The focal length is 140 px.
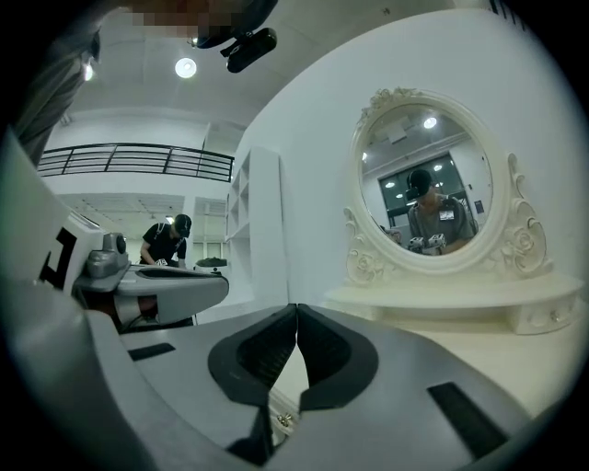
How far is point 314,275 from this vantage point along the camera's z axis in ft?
2.398

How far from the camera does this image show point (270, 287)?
86.2cm

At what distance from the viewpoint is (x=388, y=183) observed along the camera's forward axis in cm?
44.7

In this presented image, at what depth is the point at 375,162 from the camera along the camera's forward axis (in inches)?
18.91

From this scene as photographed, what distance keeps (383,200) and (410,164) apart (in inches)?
6.65

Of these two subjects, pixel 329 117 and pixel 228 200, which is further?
pixel 228 200

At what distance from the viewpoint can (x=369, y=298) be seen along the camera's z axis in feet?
1.220

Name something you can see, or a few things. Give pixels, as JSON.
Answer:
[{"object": "knob", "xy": [284, 419]}]

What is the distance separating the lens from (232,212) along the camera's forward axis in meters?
1.464

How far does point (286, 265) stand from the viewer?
3.113 feet

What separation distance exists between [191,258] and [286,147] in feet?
8.224

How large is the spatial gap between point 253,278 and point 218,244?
4.002 meters

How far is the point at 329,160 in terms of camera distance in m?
0.662

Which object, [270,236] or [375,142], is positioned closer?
[375,142]

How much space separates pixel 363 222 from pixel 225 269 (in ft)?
6.415

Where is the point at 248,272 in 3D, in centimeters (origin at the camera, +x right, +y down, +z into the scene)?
(-53.8, 40.3, 147.2)

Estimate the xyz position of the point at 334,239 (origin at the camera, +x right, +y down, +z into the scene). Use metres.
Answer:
(0.176, 0.014, 0.630)

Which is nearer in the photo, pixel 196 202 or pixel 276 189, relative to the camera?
pixel 276 189
